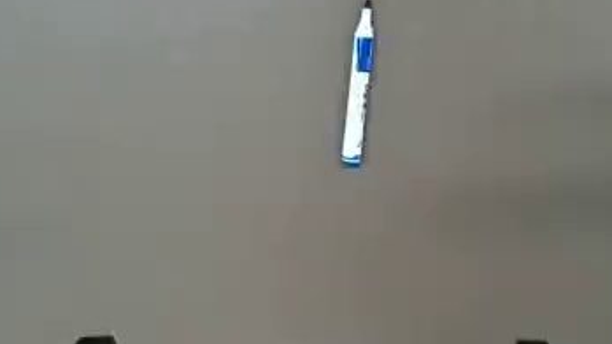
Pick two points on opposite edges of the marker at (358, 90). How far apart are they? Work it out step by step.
True size ≈ 13.5 cm
Endpoints: (351, 165), (368, 1)
Apparent size = √((368 − 351)² + (165 − 1)²) = 165 px
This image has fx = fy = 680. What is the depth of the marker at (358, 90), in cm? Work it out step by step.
Distance = focal length × true size ÷ apparent size = 680 × 13.5 ÷ 165 = 55.6 cm
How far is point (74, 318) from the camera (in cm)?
60.6
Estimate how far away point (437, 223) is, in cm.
58.1
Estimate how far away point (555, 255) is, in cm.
58.1
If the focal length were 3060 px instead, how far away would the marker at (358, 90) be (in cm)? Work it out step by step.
Distance = focal length × true size ÷ apparent size = 3060 × 13.5 ÷ 165 = 250.4 cm
